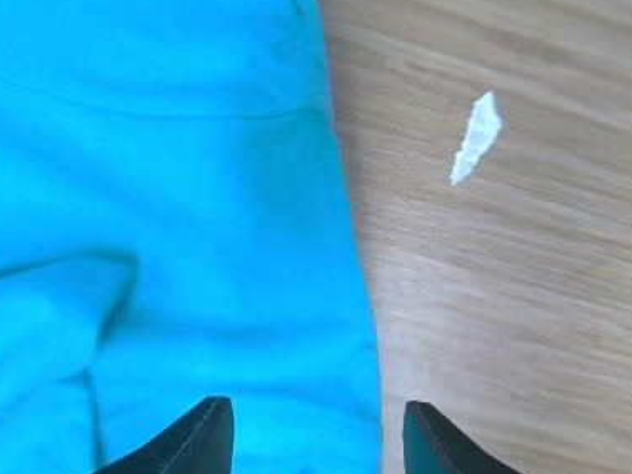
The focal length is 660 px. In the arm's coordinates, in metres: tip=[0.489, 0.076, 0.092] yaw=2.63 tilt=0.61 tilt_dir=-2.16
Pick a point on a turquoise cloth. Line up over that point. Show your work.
Turquoise cloth: at (69, 206)
Going straight down, the gripper lands at: (305, 327)
Gap right in the image ≈ -0.075 m
Gap up in the image ≈ 0.042 m
Image right, in the arm's axes = (cos(yaw), sin(yaw)) = (cos(2.63), sin(2.63)) = (-0.872, 0.490)
Image up, in the arm's axes = (-sin(yaw), cos(yaw)) = (-0.490, -0.872)
Move = gap right · image right + gap up · image up = -0.075 · (-0.872, 0.490) + 0.042 · (-0.490, -0.872) = (0.045, -0.073) m
Goal = tip + move = (0.489, 0.076) + (0.045, -0.073) = (0.534, 0.003) m
Length of the move = √(0.045² + (-0.073)²) = 0.086 m
Lined up to begin with (within 0.02 m)? 0.086 ≥ 0.02, so no
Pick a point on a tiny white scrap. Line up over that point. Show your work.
Tiny white scrap: at (484, 122)
Going straight down, the gripper lands at: (305, 327)
Gap right in the image ≈ 0.056 m
Gap up in the image ≈ 0.067 m
Image right, in the arm's axes = (cos(yaw), sin(yaw)) = (cos(2.63), sin(2.63)) = (-0.872, 0.490)
Image up, in the arm's axes = (-sin(yaw), cos(yaw)) = (-0.490, -0.872)
Move = gap right · image right + gap up · image up = 0.056 · (-0.872, 0.490) + 0.067 · (-0.490, -0.872) = (-0.082, -0.031) m
Goal = tip + move = (0.489, 0.076) + (-0.082, -0.031) = (0.407, 0.045) m
Length of the move = √((-0.082)² + (-0.031)²) = 0.088 m
Lined up to begin with (within 0.02 m)? 0.088 ≥ 0.02, so no
